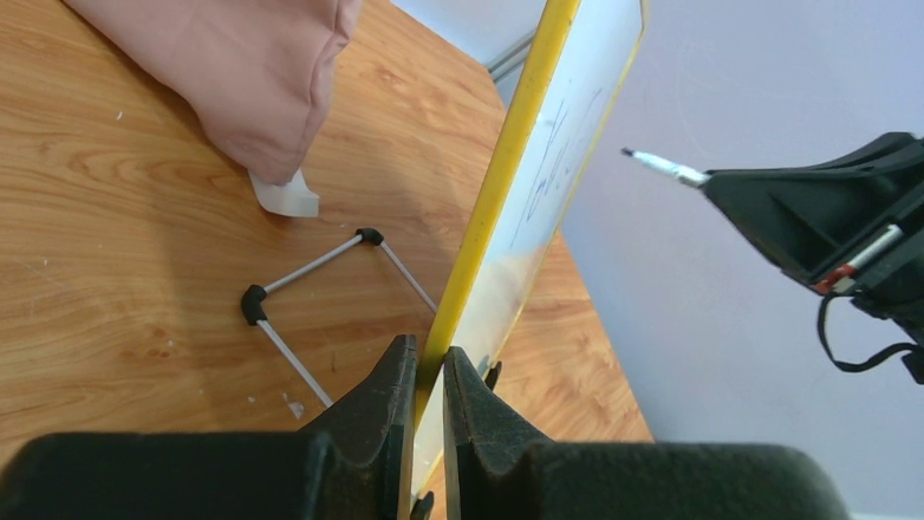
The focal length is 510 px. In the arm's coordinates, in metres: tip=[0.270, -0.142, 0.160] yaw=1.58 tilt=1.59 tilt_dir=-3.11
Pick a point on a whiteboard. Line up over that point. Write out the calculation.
Whiteboard: at (515, 189)
Going straight down, the gripper lands at: (429, 352)
Gap right in the picture ≈ -0.021 m (measured in the arm's xy plane; from this camera angle, the point appears right of the landing spot)
Gap up in the picture ≈ 0.014 m
Picture right, in the arm's axes = (cos(yaw), sin(yaw)) = (cos(1.58), sin(1.58)) = (-0.009, 1.000)
Picture up, in the arm's axes = (-sin(yaw), cos(yaw)) = (-1.000, -0.009)
Move = gap right × picture right + gap up × picture up = -0.021 × (-0.009, 1.000) + 0.014 × (-1.000, -0.009) = (-0.014, -0.021) m
Goal = tip + move = (0.270, -0.142) + (-0.014, -0.021) = (0.256, -0.163) m
Distance to move = √((-0.014)² + (-0.021)²) = 0.025 m
Lined up before moving (within 0.02 m)? 0.025 ≥ 0.02, so no
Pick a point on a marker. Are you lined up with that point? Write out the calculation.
Marker: at (685, 174)
Going straight down, the gripper lands at: (429, 352)
Gap right in the picture ≈ 0.146 m
Gap up in the picture ≈ 0.173 m
Picture right, in the arm's axes = (cos(yaw), sin(yaw)) = (cos(1.58), sin(1.58)) = (-0.009, 1.000)
Picture up, in the arm's axes = (-sin(yaw), cos(yaw)) = (-1.000, -0.009)
Move = gap right × picture right + gap up × picture up = 0.146 × (-0.009, 1.000) + 0.173 × (-1.000, -0.009) = (-0.174, 0.144) m
Goal = tip + move = (0.270, -0.142) + (-0.174, 0.144) = (0.096, 0.002) m
Distance to move = √((-0.174)² + 0.144²) = 0.226 m
Lined up (within 0.02 m)? 0.226 ≥ 0.02, so no
